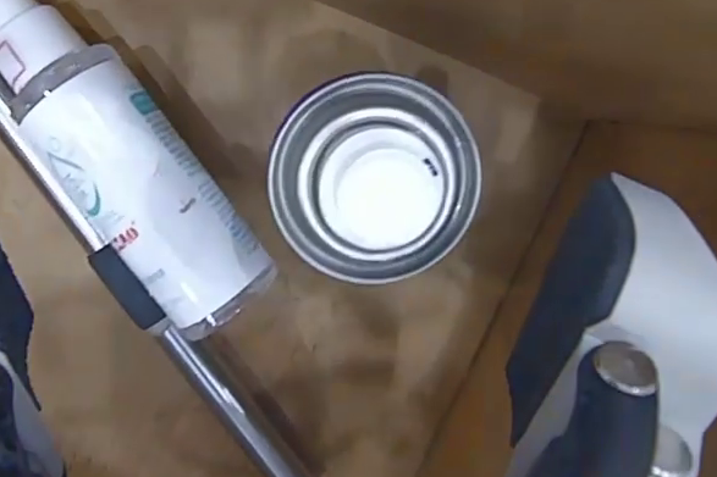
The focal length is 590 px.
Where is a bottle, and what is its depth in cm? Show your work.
Location: (80, 106)
Opposite edges: (56, 173), (152, 100)
Apparent size = sqrt((152 - 56)^2 + (173 - 100)^2) = 121 px
Real size ≈ 3.8 cm
Distance = focal length * real size / apparent size = 590 * 3.8 / 121 = 18.5 cm
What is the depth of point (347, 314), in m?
0.236
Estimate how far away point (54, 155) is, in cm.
18.5
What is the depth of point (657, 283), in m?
0.081
